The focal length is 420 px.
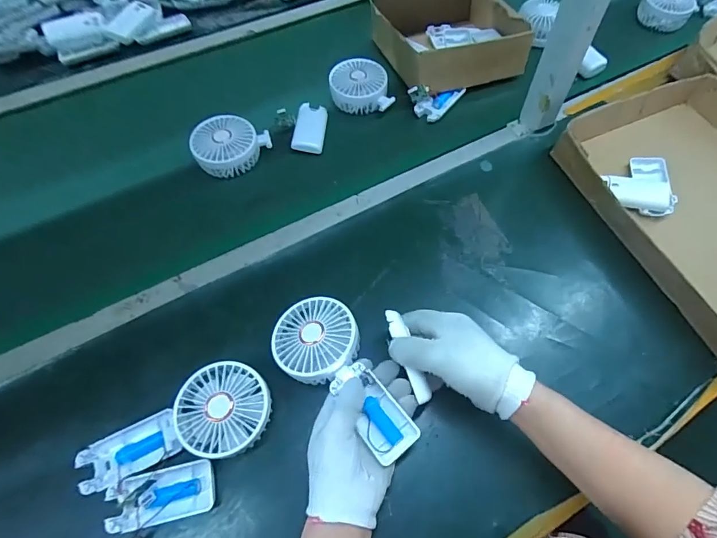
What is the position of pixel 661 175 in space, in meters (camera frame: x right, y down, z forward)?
(0.418, -0.128, 0.550)

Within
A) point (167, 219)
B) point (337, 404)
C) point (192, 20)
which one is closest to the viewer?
point (337, 404)

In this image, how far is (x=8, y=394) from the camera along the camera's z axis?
0.47 metres

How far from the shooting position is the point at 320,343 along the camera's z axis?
17.11 inches

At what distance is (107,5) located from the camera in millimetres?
712

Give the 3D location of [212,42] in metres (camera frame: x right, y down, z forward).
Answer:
(-0.247, -0.386, 0.739)

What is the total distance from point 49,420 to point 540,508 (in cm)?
50.8

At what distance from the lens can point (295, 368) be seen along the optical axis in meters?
0.43

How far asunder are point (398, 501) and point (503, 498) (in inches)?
4.15

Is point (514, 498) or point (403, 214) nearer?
point (514, 498)

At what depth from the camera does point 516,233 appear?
544mm

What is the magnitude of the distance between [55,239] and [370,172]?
43.2 cm

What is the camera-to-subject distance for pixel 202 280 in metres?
0.52

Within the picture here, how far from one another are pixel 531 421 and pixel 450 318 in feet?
0.38

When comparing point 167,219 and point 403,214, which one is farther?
point 167,219

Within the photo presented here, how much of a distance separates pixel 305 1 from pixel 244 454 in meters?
0.75

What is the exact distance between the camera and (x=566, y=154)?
0.55 m

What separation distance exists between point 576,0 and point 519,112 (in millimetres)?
172

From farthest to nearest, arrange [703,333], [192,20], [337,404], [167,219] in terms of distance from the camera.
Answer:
[192,20] > [167,219] > [703,333] > [337,404]

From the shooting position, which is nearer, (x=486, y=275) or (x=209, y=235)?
(x=486, y=275)

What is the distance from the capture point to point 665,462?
0.33 meters

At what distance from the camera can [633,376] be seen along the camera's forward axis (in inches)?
17.95

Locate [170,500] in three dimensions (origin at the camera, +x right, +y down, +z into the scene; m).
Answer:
(-0.175, 0.217, 0.409)
